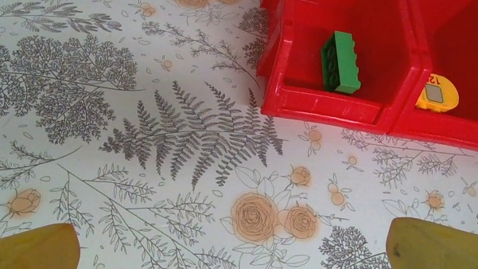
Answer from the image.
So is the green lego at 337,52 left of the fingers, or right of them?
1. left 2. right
2.
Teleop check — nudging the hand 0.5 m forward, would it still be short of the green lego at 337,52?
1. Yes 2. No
2.
